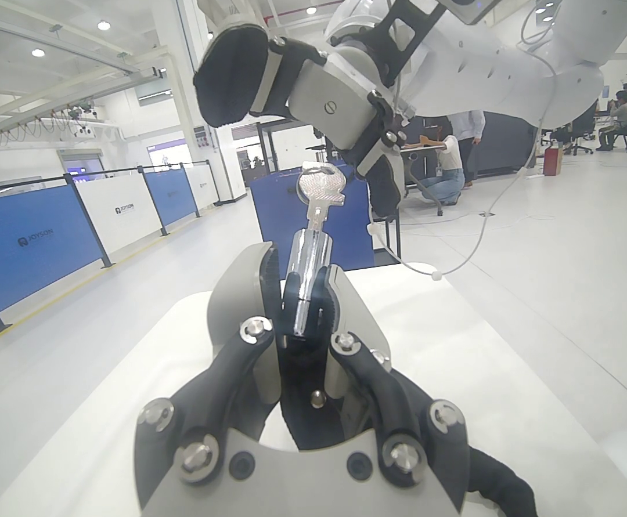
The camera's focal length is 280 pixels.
- From the camera's point of view, is the spot at pixel column 537, row 232 more than 3.8 ft away?
- Yep.
- Tell me the distance from the viewpoint to the spot at pixel column 180, row 9.
- 12.2 ft.
- Camera-to-spot at pixel column 26, row 64 range?
- 12.4 ft.
- How far away from the viewer does the spot at pixel column 110, row 216 sit?
- 10.4 ft.
- How far is the spot at pixel column 103, row 165 from me, looking through this camera?
- 18.2 ft.
- Camera-to-spot at pixel column 226, row 50 range?
- 0.5 ft.
